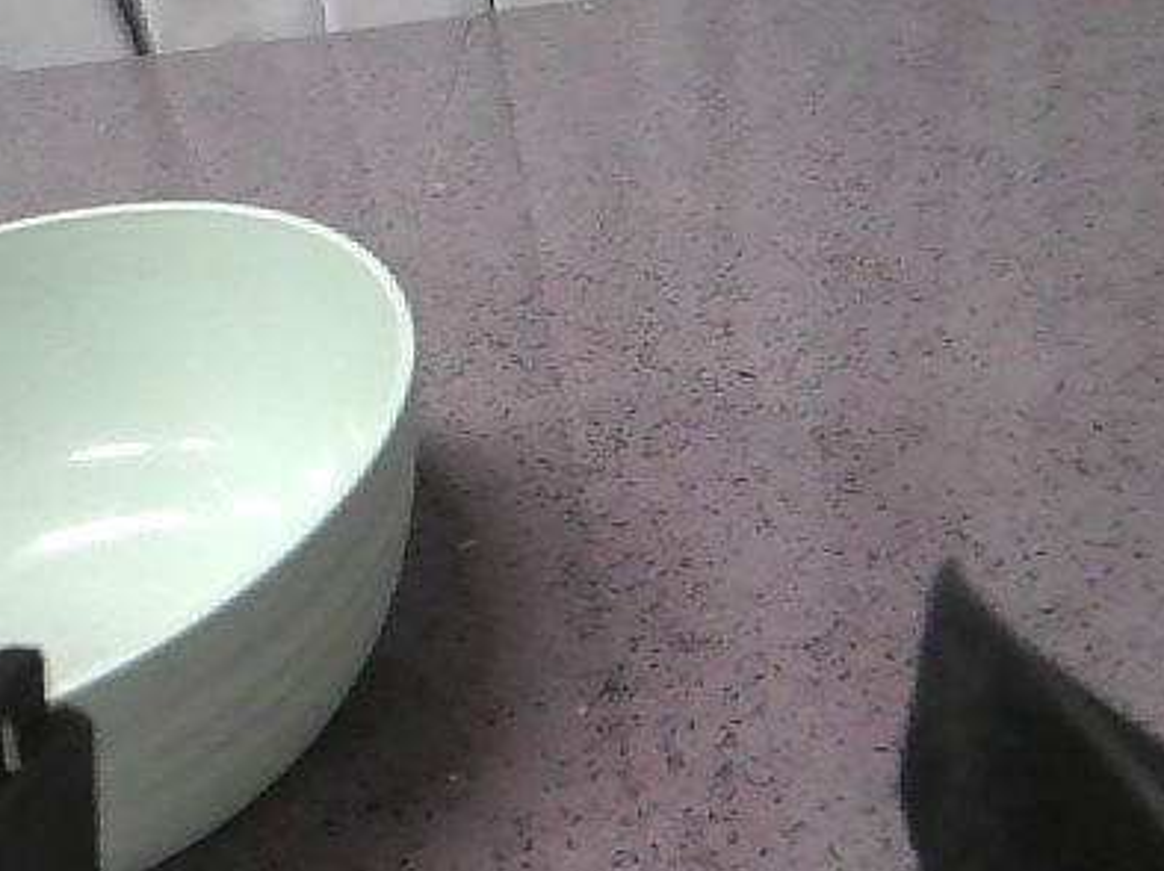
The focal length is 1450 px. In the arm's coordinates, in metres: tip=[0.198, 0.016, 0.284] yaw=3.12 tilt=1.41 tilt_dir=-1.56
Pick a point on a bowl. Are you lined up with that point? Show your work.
Bowl: at (104, 435)
Going straight down, the gripper lands: below the picture
Offset right in the picture ≈ -0.134 m
Offset up in the picture ≈ 0.262 m
Picture right, in the arm's axes = (cos(yaw), sin(yaw)) = (cos(3.12), sin(3.12)) = (-1.000, 0.022)
Picture up, in the arm's axes = (-sin(yaw), cos(yaw)) = (-0.022, -1.000)
Move = offset right × picture right + offset up × picture up = -0.134 × (-1.000, 0.022) + 0.262 × (-0.022, -1.000) = (0.128, -0.265) m
Target = tip + move = (0.198, 0.016) + (0.128, -0.265) = (0.326, -0.249) m
Length of the move = √(0.128² + (-0.265)²) = 0.294 m
Lined up (within 0.02 m)? 0.294 ≥ 0.02, so no
